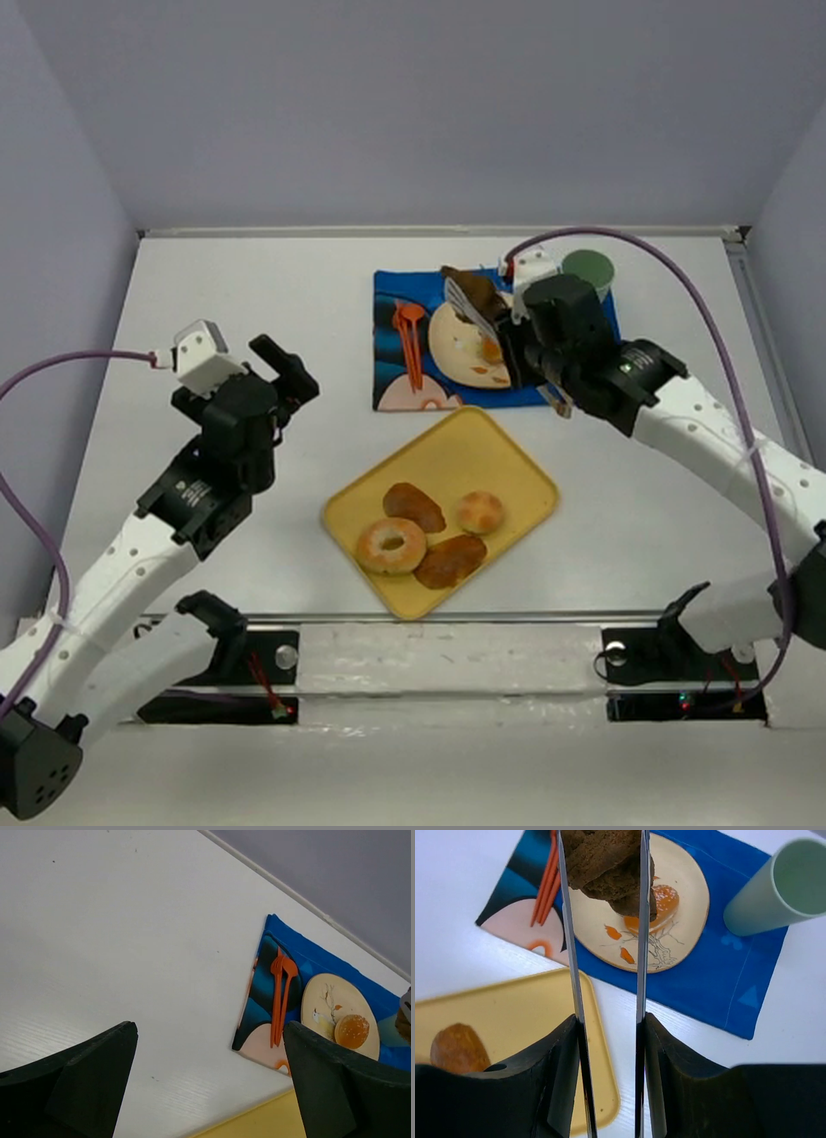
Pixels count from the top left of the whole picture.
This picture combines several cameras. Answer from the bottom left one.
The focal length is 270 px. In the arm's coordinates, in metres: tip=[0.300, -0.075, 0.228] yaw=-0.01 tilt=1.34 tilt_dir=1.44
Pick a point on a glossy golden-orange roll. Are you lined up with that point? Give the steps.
Glossy golden-orange roll: pixel (351, 1030)
Spot straight below the gripper: (135, 1075)
Offset right in the image ≈ 0.346 m
Offset up in the image ≈ 0.089 m
Image right, in the arm's axes = (cos(yaw), sin(yaw)) = (cos(-0.01), sin(-0.01)) = (1.000, -0.010)
Image up, in the arm's axes = (-sin(yaw), cos(yaw)) = (0.010, 1.000)
Move = offset right × image right + offset up × image up = 0.346 × (1.000, -0.010) + 0.089 × (0.010, 1.000) = (0.347, 0.086) m
New position = tip + move = (0.300, -0.075) + (0.347, 0.086) = (0.647, 0.011) m
Length of the move = √(0.347² + 0.086²) = 0.357 m
Lined up (within 0.02 m)? 0.357 ≥ 0.02, so no
